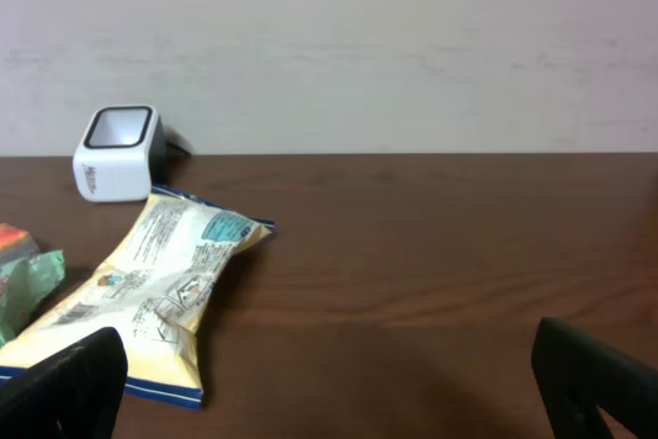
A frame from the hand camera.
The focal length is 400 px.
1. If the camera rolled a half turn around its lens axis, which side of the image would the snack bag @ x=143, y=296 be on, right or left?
right
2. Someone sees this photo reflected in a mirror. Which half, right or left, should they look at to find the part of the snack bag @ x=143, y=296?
right
